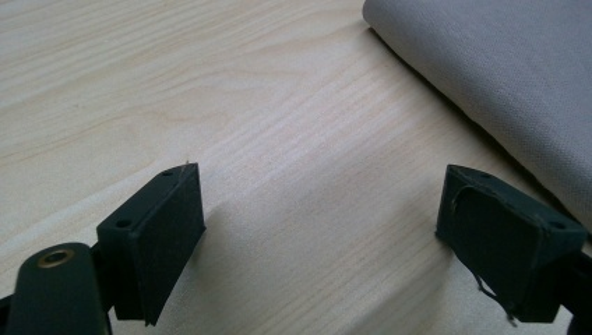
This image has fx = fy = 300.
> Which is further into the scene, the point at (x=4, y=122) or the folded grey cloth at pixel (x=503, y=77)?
point at (x=4, y=122)
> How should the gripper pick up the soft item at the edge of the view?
Pinch it gently by its near edge and lift slowly so it doesn't bunch up or slip.
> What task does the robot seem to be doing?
Probably handling or folding cloth
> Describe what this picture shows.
Two open black gripper fingers are above a pale wood-grain surface, with a piece of grey cloth lying at the upper right.
